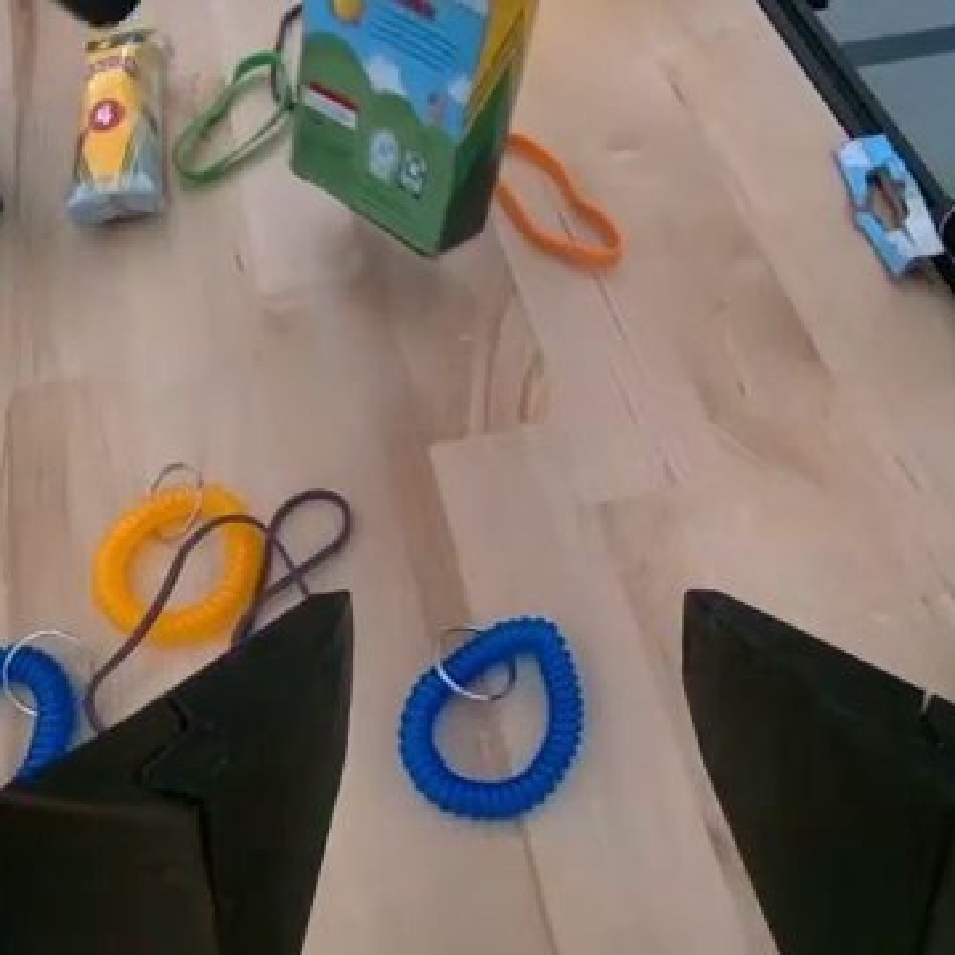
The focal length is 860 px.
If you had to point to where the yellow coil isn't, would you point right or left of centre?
right
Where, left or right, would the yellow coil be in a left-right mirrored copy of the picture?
right
